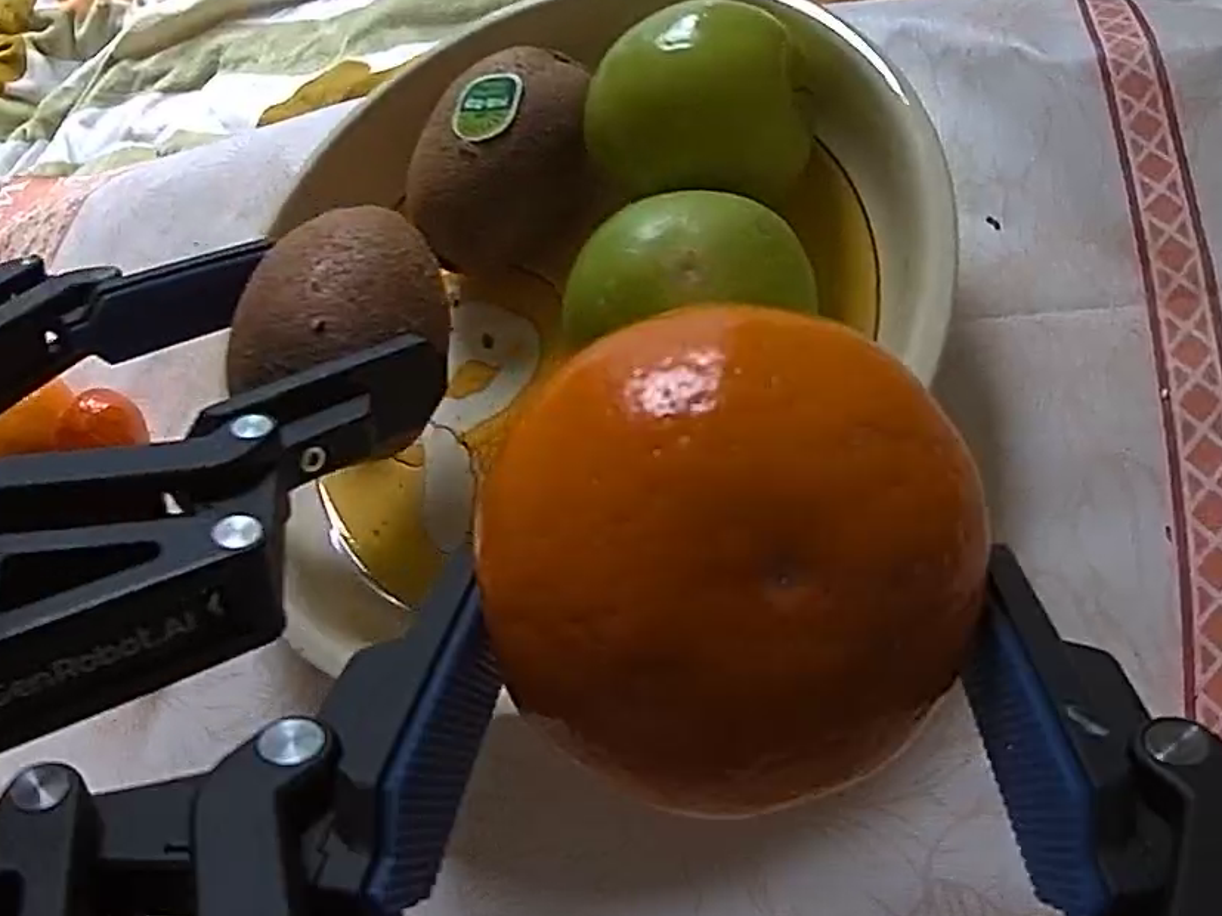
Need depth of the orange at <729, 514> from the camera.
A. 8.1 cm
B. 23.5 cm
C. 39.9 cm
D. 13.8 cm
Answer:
A
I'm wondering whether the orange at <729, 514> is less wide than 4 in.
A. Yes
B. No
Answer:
A
